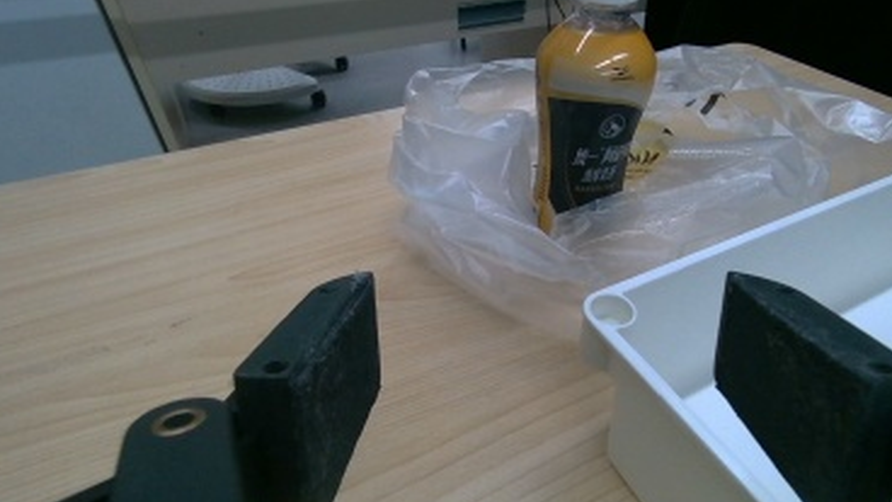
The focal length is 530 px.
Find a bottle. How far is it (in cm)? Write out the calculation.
Position in the image: (597, 56)
Endpoints: (538, 108), (640, 110)
Size in the image = √((640 - 538)² + (110 - 108)²) = 102 px
Physical size ≈ 4.9 cm
Depth = focal length × physical size / size in the image = 530 × 4.9 / 102 = 25.5 cm
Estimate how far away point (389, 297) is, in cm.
30.6
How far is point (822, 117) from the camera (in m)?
0.339
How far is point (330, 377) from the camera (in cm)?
7.8
